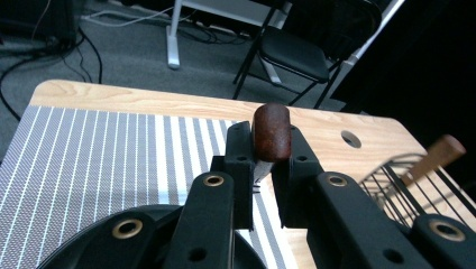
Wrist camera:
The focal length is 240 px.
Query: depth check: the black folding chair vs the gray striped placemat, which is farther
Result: The black folding chair
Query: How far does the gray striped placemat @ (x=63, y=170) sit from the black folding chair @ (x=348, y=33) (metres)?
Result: 1.092 metres
